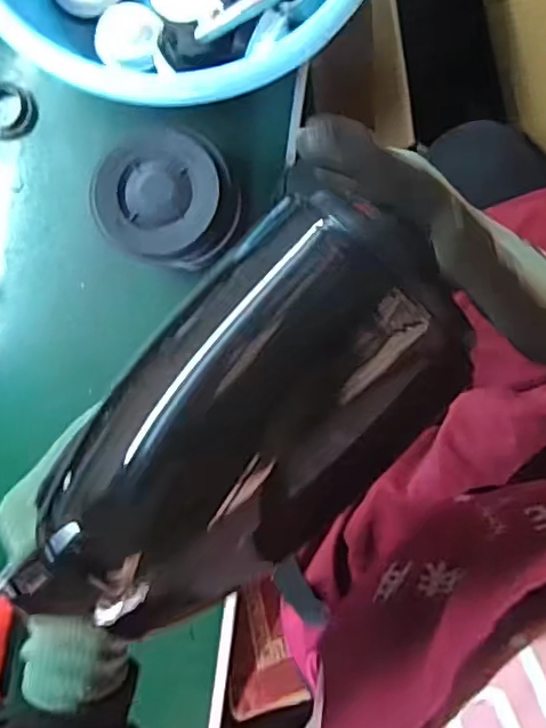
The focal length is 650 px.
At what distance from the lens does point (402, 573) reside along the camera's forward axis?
1.289 feet

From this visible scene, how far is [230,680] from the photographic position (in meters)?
0.702

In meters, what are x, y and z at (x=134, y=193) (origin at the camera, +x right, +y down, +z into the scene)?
(-0.122, -0.153, 0.572)

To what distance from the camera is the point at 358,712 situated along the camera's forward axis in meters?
0.305

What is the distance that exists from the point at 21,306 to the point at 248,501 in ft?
1.483

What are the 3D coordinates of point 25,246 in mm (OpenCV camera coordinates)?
(-252, -126, 686)

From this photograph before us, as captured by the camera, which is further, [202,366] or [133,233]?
[133,233]

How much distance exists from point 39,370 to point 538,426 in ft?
1.589

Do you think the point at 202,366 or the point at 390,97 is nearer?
the point at 202,366

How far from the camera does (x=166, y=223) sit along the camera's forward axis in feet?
1.881

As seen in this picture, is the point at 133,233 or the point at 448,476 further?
the point at 133,233

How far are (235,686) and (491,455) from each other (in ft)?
1.223

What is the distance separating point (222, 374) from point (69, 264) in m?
0.434

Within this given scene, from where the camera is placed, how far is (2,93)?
2.214ft

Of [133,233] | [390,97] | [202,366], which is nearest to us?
[202,366]

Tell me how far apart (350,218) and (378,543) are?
0.311 m

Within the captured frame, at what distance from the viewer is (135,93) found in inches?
22.94

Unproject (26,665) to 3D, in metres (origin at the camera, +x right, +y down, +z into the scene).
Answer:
(-0.118, 0.142, 0.362)

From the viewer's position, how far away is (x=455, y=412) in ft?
1.792

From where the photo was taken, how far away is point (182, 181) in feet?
1.857

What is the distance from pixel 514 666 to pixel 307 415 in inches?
5.22

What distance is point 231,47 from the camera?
591 mm

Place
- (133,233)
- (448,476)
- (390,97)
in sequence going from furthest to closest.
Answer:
(390,97) > (133,233) > (448,476)
